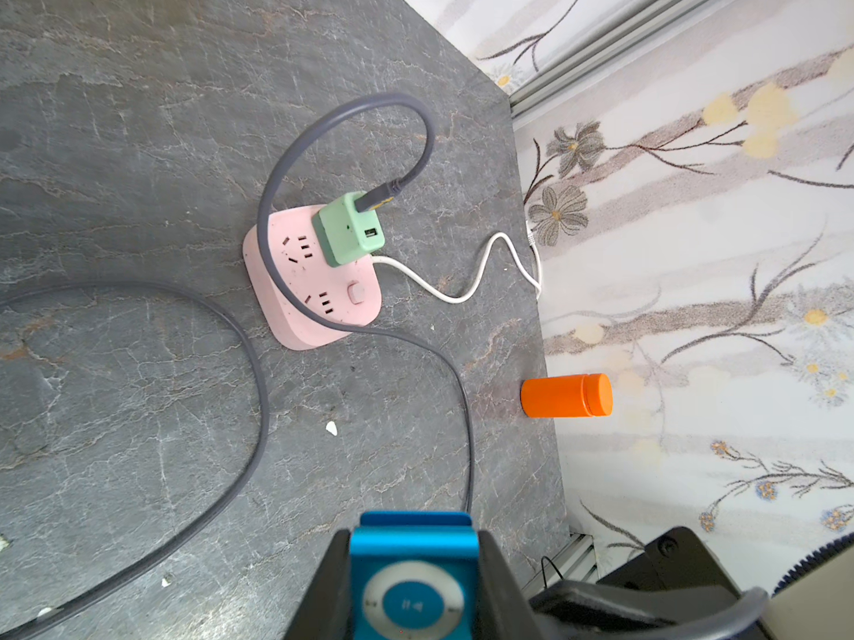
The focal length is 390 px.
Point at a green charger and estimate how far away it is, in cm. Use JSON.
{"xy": [349, 230], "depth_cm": 27.3}
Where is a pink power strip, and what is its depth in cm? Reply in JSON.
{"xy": [341, 291], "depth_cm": 31.0}
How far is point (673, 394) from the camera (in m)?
0.59
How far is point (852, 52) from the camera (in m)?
0.47
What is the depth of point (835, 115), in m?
0.47
